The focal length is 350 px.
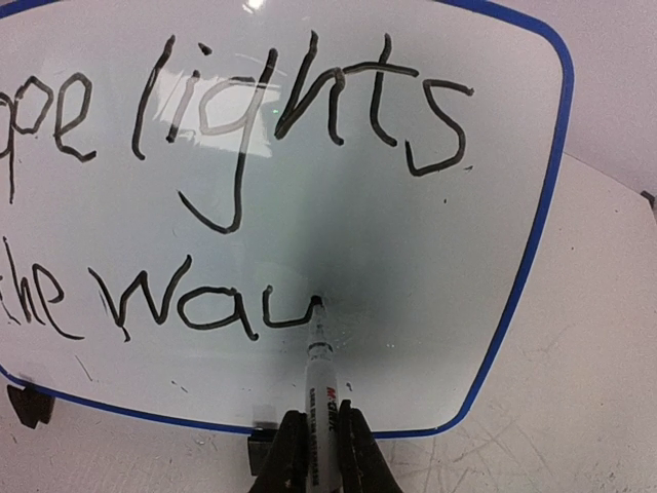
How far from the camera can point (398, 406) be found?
6.67 inches

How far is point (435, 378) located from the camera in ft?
0.535

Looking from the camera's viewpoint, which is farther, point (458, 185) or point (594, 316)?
point (594, 316)

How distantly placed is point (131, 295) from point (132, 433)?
110mm

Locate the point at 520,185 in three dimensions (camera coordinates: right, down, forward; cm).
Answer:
(8.1, -2.5, 12.6)

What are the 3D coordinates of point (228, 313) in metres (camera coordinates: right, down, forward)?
(-0.039, 0.028, 0.142)

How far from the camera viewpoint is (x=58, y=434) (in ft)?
0.546

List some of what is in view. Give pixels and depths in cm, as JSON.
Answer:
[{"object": "whiteboard", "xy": [431, 257], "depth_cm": 13.7}, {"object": "white marker", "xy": [320, 385], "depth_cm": 10.1}]

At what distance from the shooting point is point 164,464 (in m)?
0.172

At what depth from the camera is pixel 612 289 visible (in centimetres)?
27.9

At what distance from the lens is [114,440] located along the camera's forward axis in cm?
17.4

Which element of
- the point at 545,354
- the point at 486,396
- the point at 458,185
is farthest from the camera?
the point at 545,354

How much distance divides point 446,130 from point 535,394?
0.216 meters

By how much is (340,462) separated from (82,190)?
0.132 meters

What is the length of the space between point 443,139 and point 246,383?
13.6 cm

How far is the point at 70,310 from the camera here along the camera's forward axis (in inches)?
5.45

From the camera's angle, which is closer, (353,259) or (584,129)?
(353,259)

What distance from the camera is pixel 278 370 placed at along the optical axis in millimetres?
155
